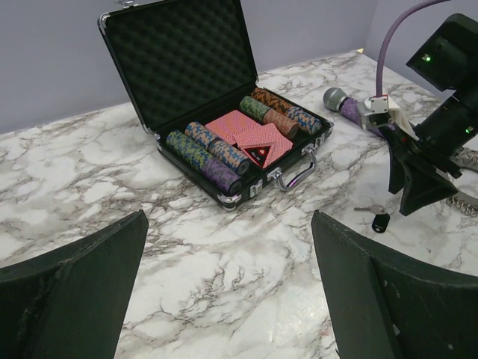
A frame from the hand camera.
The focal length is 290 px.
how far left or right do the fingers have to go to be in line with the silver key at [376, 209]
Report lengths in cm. right by 24 cm
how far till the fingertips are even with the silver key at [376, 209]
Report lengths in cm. approximately 20 cm
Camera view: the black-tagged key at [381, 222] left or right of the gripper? right
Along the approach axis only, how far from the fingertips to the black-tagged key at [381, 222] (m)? approximately 0.17 m
